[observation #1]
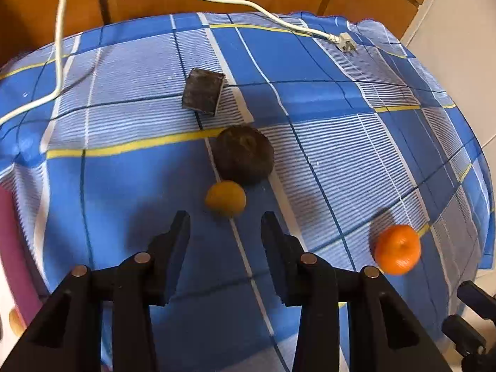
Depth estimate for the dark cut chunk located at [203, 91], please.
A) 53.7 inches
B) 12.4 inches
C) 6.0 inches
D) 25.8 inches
C
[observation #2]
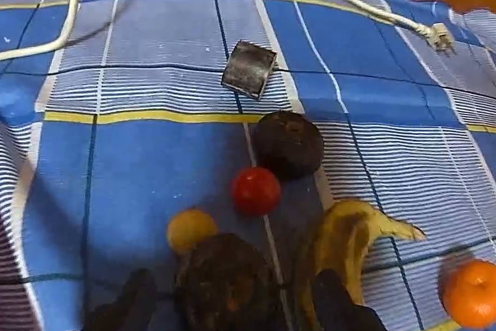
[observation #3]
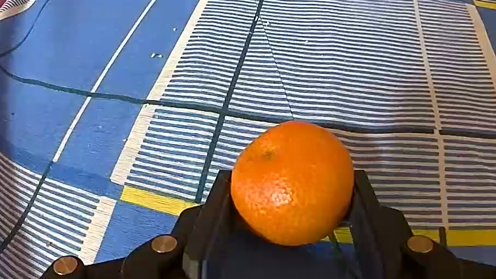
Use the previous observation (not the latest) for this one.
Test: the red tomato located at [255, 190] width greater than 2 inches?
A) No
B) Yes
A
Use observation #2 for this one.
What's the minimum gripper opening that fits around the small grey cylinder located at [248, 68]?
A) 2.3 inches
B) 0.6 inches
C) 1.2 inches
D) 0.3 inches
C
